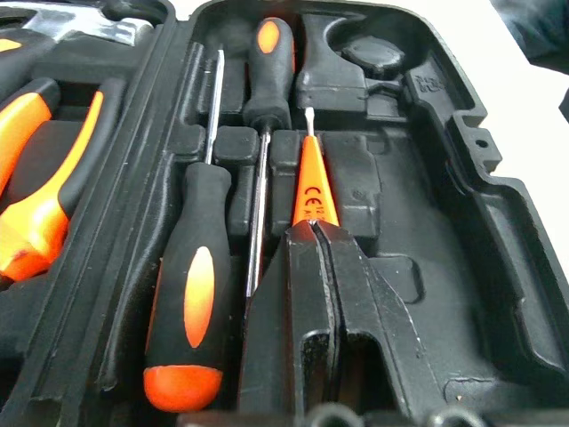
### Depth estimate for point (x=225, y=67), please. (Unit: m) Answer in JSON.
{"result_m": 0.192}

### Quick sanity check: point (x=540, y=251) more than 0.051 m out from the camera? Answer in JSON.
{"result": true}

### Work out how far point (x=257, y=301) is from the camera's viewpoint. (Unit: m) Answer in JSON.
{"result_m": 0.065}

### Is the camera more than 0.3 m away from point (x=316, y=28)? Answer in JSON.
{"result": false}

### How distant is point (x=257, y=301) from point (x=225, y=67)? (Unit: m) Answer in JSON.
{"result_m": 0.162}

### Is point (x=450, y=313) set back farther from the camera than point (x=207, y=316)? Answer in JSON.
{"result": true}

